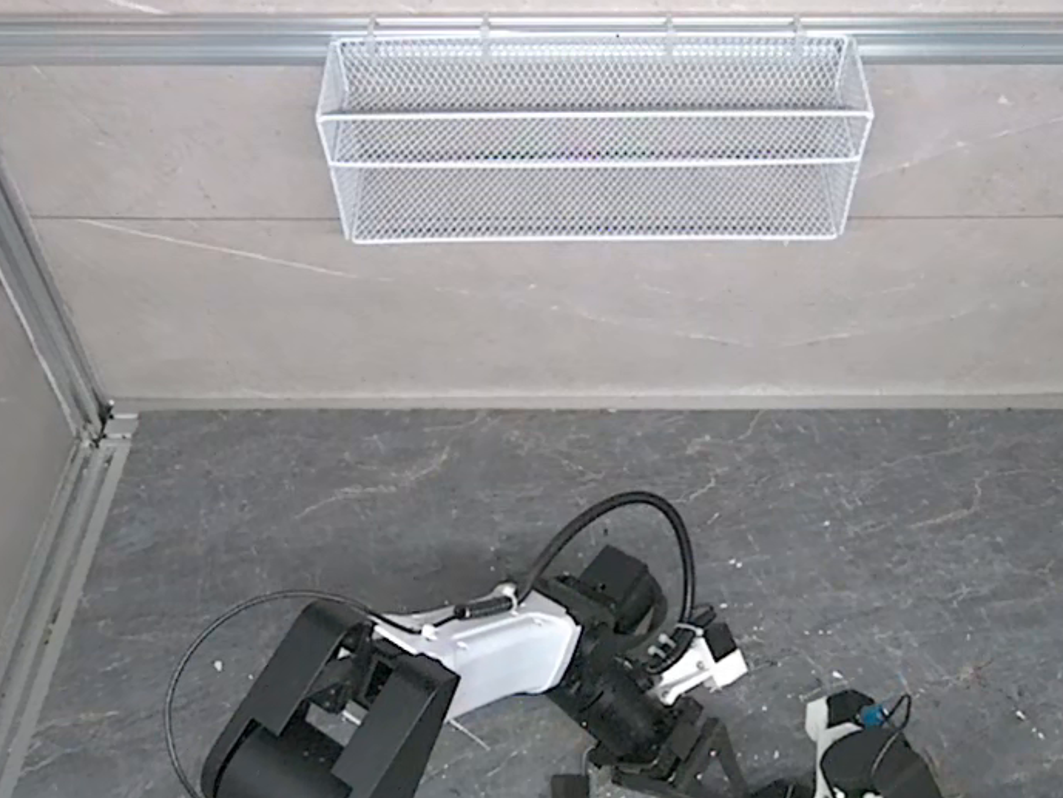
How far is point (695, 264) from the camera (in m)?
1.133
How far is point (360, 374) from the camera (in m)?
1.235
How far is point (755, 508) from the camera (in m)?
1.148
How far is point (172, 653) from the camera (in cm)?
103.5
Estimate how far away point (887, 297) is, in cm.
116.9
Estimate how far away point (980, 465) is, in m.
1.182
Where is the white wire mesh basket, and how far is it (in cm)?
(418, 152), 90.3 cm
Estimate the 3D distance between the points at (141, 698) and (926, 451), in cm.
82.2
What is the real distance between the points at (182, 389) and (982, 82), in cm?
87.3
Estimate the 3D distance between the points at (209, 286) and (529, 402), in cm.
35.5
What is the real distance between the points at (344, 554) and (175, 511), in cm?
19.0
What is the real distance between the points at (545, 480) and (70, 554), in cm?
48.8
